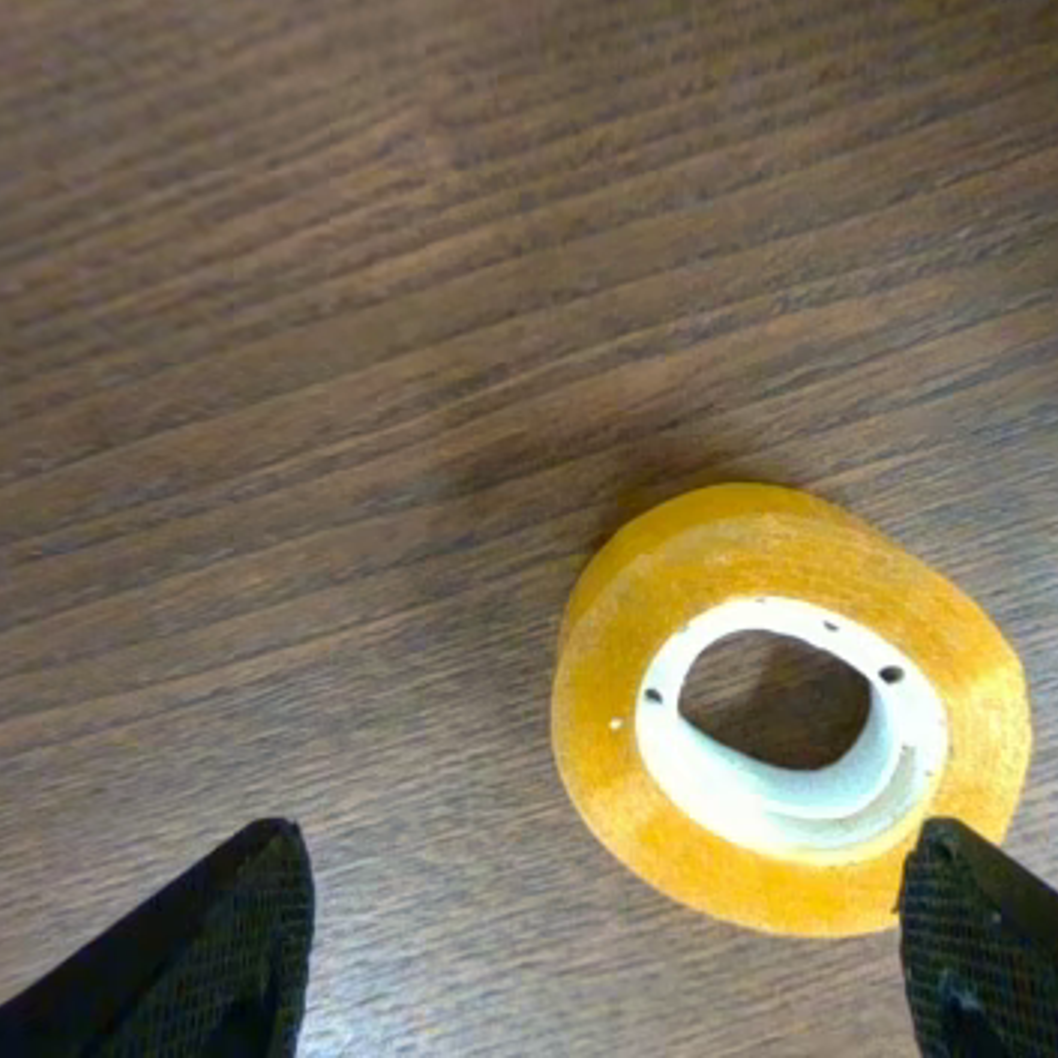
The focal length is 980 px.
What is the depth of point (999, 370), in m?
0.125
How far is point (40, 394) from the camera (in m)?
0.123
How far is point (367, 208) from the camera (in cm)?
11.9
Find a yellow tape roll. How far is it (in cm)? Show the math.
Position in the image: (774, 846)
Opposite edges: (662, 892), (899, 549)
Size in the image = sqrt((899 - 662)^2 + (892 - 549)^2) = 417 px
Actual size ≈ 5.0 cm
Distance = focal length * actual size / size in the image = 980 * 5.0 / 417 = 11.8 cm
